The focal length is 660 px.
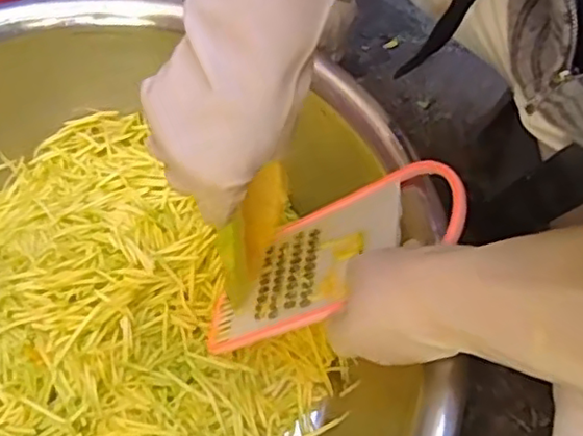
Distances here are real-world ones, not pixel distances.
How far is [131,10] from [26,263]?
0.24 metres

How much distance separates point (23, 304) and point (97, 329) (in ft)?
0.23

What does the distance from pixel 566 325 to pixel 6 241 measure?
49.6 centimetres

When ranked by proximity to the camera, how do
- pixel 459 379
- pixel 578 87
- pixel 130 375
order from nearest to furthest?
pixel 578 87 < pixel 459 379 < pixel 130 375

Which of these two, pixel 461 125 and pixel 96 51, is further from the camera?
pixel 461 125

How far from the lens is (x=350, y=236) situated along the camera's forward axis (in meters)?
0.51

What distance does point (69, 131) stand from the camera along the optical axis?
655 millimetres

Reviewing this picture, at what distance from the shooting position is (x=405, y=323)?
15.05 inches

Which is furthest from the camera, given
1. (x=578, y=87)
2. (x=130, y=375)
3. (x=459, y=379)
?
(x=130, y=375)

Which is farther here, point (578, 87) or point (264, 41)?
point (264, 41)

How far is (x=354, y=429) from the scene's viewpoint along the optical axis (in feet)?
1.79

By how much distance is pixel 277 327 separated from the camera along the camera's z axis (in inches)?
20.60

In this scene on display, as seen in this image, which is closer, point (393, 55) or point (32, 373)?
point (32, 373)

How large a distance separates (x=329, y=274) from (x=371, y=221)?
0.166 ft

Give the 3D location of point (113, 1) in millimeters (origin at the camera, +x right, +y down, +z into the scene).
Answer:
(-158, -192, 583)

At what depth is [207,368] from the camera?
0.58 metres

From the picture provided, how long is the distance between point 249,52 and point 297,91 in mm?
36

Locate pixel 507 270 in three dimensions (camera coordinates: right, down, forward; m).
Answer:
(0.108, 0.026, 0.333)

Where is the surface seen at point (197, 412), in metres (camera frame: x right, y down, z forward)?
(-0.078, 0.161, 0.549)

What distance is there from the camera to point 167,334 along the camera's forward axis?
1.941 feet

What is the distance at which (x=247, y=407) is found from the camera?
1.847 feet

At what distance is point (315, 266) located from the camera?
0.52 m

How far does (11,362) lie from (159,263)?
0.493ft
